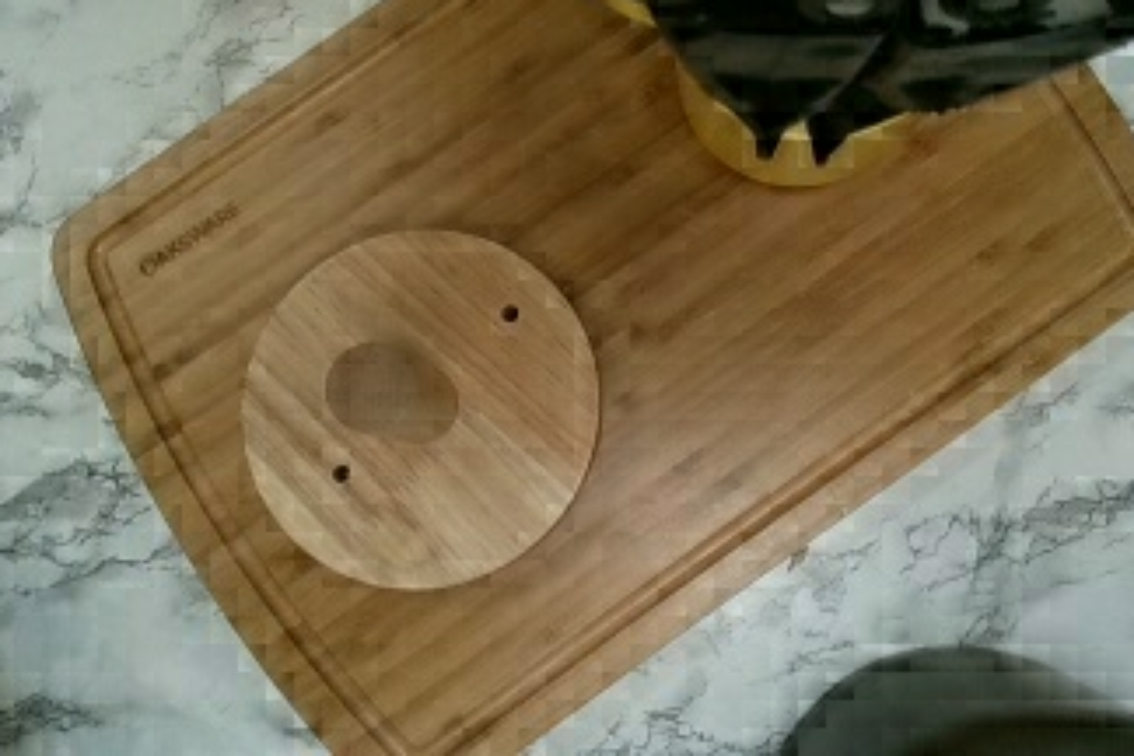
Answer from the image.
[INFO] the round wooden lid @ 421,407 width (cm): 14
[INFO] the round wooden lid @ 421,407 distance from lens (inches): 15
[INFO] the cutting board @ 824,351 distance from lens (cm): 45
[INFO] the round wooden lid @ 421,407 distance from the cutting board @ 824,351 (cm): 17
